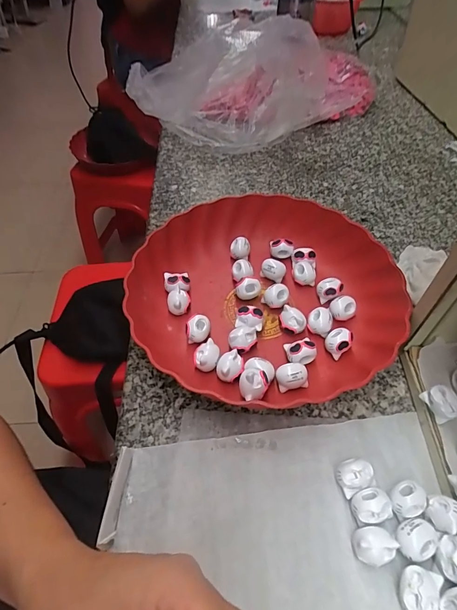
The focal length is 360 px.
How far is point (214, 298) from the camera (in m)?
0.324
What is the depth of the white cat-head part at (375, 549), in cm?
23.1
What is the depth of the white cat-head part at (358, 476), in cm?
25.5
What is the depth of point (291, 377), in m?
0.294
